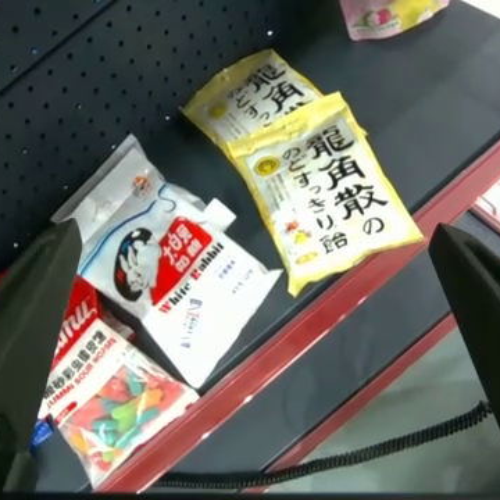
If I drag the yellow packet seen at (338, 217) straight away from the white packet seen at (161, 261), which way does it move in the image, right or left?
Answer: right
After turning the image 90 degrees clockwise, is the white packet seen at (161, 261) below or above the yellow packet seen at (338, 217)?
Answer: above
